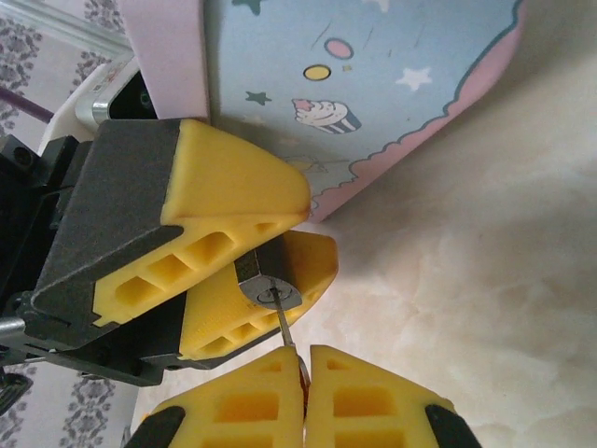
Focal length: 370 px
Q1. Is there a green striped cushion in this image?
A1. nope

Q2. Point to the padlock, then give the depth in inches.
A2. column 266, row 297, 4.3 inches

